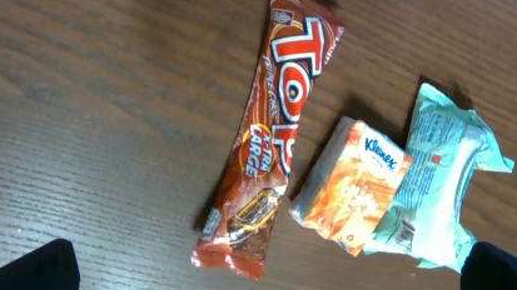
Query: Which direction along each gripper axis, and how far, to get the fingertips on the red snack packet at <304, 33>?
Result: Travel 2.1cm to the right, 1.7cm up and 15.5cm forward.
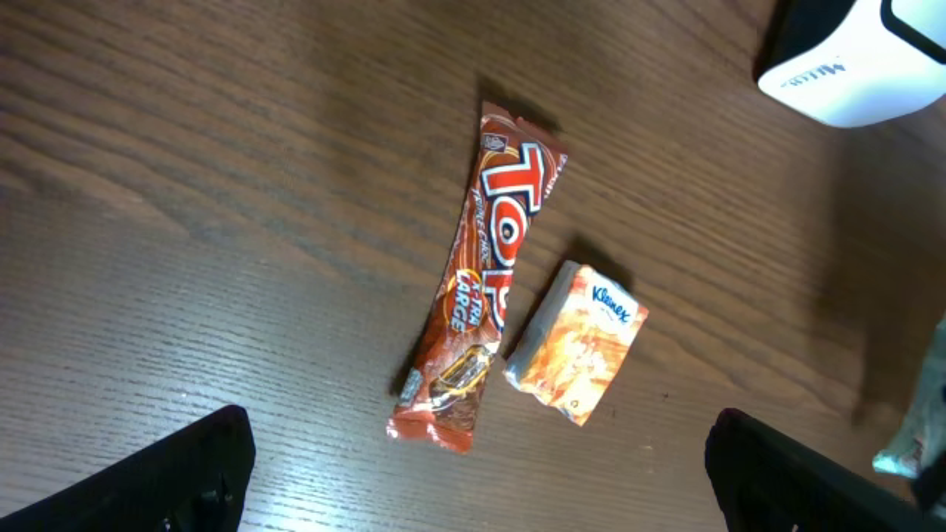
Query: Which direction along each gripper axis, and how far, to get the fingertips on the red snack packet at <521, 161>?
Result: Travel 2.1cm to the right, 1.7cm up and 15.4cm forward.
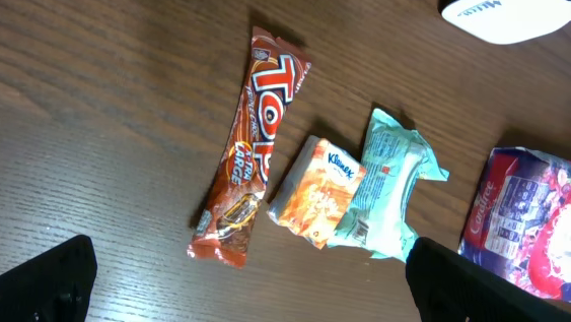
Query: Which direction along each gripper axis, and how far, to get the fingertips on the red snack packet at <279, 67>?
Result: Travel 2.1cm to the right, 1.7cm up and 15.5cm forward.
